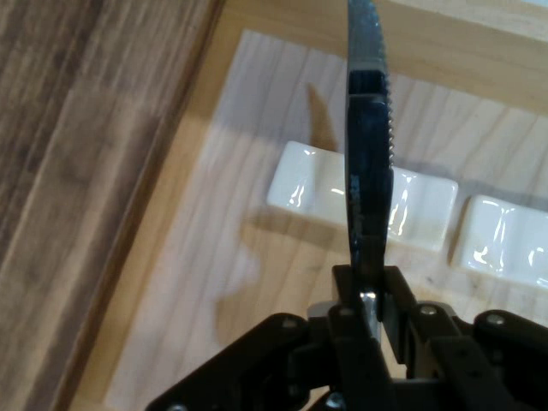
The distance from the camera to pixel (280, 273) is 0.327 meters.
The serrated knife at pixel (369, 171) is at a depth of 0.155 meters.
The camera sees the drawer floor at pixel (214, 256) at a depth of 0.336 meters.
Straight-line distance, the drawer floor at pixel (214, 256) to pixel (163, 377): 0.084 meters.
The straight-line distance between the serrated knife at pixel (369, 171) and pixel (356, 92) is 0.024 meters.
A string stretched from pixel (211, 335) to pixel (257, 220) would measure 0.079 meters.
